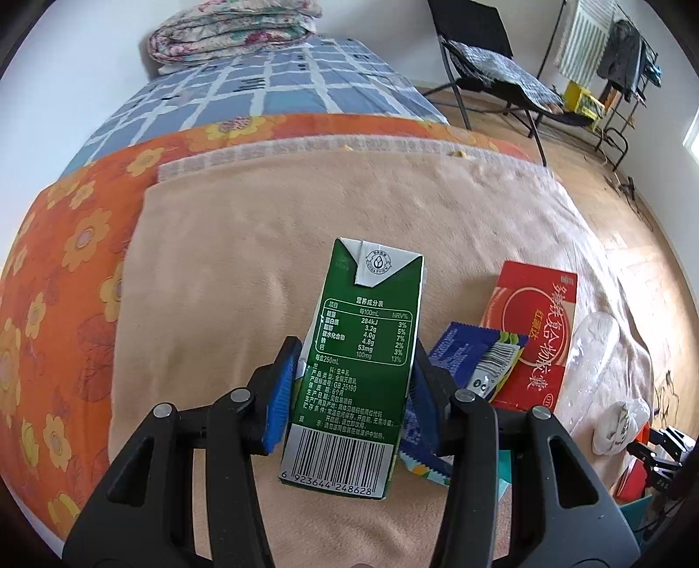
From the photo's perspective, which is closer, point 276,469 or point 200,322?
point 276,469

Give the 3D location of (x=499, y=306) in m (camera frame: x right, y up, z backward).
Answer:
(0.117, -0.024, -0.189)

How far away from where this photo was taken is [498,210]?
0.286 m

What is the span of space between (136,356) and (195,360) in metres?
0.059

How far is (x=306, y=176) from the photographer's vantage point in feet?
0.881

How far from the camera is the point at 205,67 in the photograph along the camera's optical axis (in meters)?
0.690

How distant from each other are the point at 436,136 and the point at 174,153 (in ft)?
1.393

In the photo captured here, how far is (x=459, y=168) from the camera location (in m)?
0.315

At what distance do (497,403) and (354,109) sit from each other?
0.525 m

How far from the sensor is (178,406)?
14.6cm

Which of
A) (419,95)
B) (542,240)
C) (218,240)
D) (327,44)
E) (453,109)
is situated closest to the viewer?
(218,240)

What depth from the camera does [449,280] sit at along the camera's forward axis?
224 millimetres

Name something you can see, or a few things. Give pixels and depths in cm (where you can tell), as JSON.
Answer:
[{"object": "tan blanket", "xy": [261, 244], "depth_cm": 22.1}, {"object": "green milk carton", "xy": [358, 345], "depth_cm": 10.0}, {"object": "blue checked cover", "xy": [261, 86], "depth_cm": 52.4}, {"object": "red box", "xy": [533, 332]}, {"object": "orange flowered sheet", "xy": [57, 261]}, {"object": "blue snack wrapper", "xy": [472, 354], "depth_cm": 15.6}]

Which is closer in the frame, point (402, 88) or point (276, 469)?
point (276, 469)

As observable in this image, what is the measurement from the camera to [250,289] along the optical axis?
7.85 inches

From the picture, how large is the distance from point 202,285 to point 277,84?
59.6 cm

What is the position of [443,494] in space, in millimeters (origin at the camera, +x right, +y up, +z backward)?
(64, -152, -133)

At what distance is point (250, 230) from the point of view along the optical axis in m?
0.227
